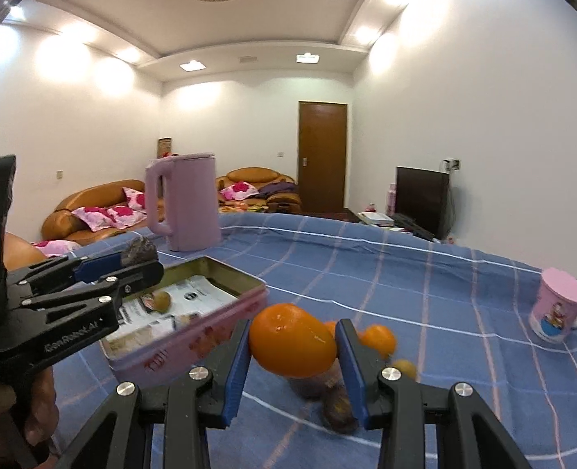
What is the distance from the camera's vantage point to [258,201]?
334.2 cm

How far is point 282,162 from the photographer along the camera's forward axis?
14.255ft

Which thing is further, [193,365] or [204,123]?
[204,123]

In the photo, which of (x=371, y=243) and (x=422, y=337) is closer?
(x=422, y=337)

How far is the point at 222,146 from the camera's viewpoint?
13.889ft

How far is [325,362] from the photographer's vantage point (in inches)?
3.77

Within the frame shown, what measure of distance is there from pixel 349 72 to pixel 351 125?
1.07 meters

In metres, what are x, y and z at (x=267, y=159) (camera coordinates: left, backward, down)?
(0.368, -4.317, -1.324)

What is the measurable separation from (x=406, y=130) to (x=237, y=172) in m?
2.73

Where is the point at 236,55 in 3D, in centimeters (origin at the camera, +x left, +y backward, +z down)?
(83.2, -326.1, -293.9)

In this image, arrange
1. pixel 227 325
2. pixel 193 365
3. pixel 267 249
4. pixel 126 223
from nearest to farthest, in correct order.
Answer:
pixel 193 365 → pixel 227 325 → pixel 267 249 → pixel 126 223

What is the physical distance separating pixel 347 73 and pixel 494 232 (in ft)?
13.57

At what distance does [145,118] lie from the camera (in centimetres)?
357.0

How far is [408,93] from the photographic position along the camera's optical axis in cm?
196.3

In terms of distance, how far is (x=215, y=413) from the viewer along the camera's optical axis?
56mm

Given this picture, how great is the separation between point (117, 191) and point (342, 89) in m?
4.00

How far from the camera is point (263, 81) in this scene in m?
3.96

